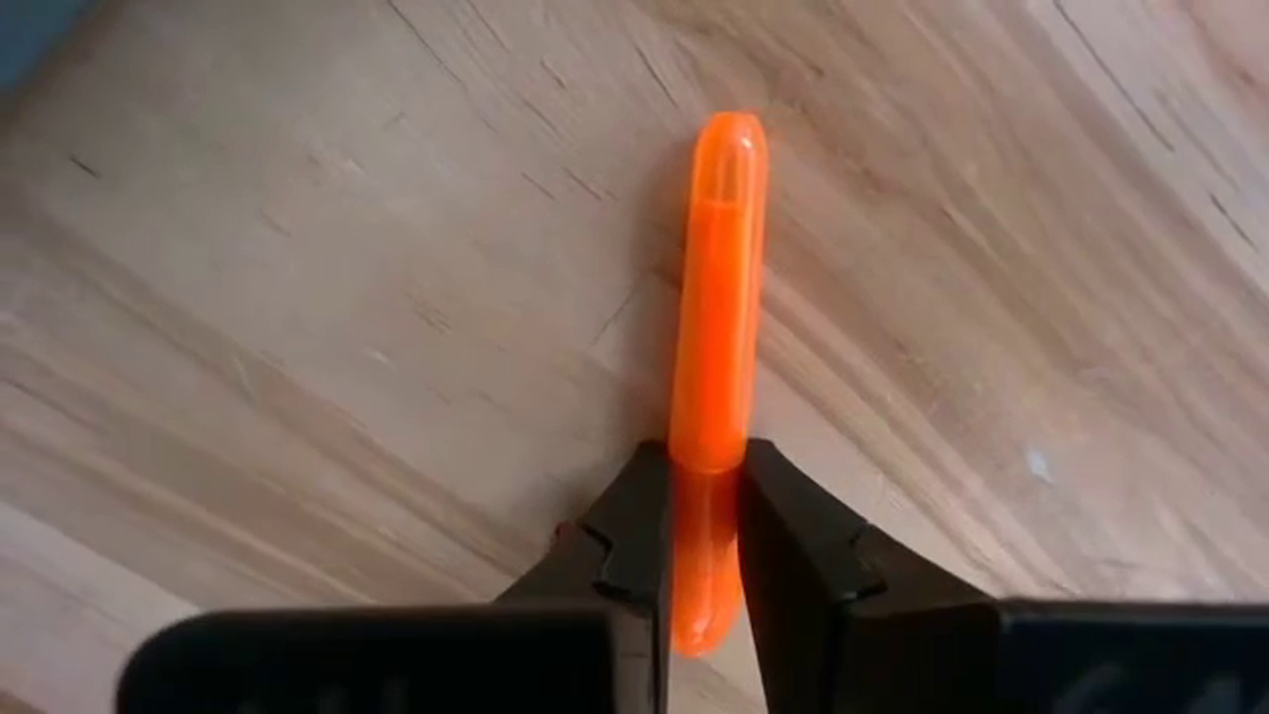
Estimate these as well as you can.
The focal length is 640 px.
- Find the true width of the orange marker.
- 1.2 cm
